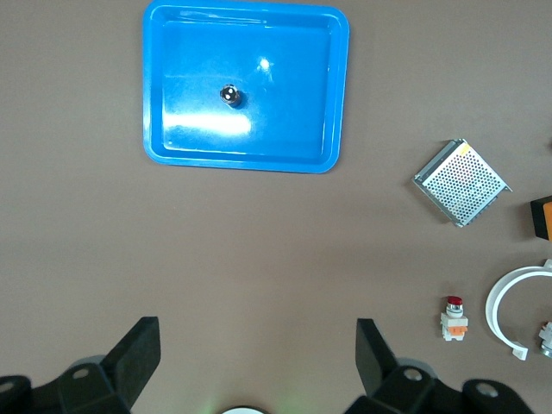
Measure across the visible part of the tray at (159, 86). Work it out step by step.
True size ≈ 33.4 cm
Opposite edges: (143, 79), (344, 91)
Size in pixels = sqrt((344 - 143)^2 + (91 - 79)^2) = 201 px
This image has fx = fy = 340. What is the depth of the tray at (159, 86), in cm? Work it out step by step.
Distance from the camera = focal length * true size / size in pixels = 340 * 33.4 / 201 = 56.5 cm
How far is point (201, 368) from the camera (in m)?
0.667
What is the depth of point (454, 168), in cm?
55.7
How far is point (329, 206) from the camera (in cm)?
61.0
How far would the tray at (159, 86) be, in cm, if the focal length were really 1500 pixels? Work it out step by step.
Distance from the camera = focal length * true size / size in pixels = 1500 * 33.4 / 201 = 249.3 cm
